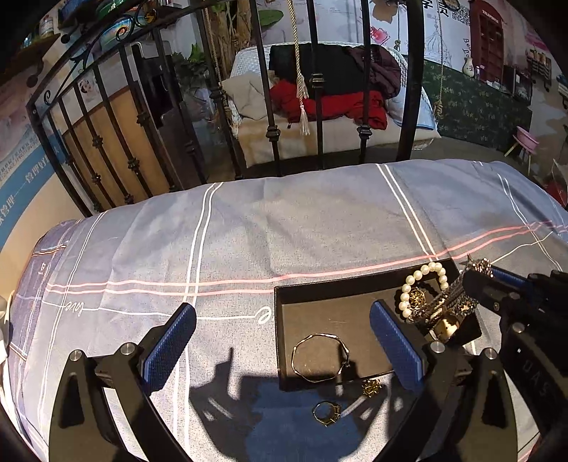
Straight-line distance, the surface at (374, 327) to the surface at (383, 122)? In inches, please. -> 40.3 in.
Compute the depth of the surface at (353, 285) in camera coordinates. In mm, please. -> 204 mm.
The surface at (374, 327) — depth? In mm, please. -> 103 mm.
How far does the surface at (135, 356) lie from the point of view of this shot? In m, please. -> 0.061 m.
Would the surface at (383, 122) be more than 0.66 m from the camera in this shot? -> Yes.
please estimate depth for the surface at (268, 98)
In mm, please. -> 413 mm.
